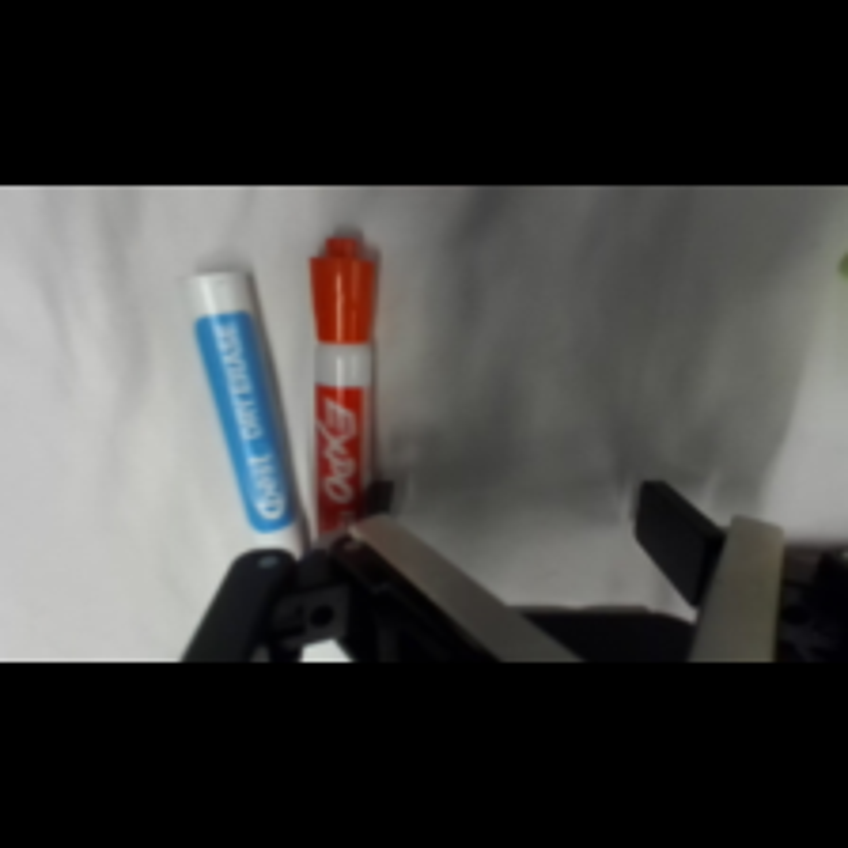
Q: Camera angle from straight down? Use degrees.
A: 15
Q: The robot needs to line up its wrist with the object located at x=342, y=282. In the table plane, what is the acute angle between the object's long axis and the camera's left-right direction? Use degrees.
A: 88
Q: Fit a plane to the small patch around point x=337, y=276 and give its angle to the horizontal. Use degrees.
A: 3
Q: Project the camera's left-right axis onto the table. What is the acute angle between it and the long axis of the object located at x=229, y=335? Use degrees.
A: 81
